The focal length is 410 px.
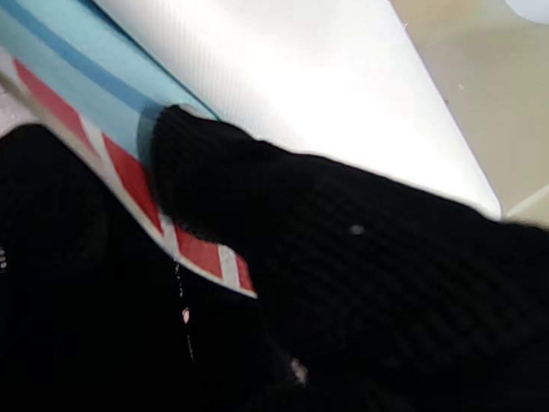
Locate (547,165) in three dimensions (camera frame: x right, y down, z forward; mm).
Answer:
(317, -49, 574)

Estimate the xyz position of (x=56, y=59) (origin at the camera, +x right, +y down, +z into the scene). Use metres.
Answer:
(-0.049, -0.034, 0.085)

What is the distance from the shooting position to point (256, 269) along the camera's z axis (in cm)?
6.9

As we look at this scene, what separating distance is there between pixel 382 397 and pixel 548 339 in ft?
0.060

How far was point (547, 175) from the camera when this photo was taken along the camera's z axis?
1.863 ft

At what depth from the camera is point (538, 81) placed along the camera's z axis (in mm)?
629

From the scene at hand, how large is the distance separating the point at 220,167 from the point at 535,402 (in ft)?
0.185

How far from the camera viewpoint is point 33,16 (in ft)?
0.268

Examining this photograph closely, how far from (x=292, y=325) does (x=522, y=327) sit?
0.087ft

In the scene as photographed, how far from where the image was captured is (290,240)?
65mm

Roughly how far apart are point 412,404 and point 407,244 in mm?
19

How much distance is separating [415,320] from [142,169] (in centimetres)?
6.6

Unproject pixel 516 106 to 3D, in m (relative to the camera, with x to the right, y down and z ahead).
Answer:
(0.305, -0.130, 0.615)

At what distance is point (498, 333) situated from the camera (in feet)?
0.167

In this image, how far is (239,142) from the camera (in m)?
0.086

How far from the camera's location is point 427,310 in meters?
0.053

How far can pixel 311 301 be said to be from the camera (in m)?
0.060

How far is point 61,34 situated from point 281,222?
0.224ft
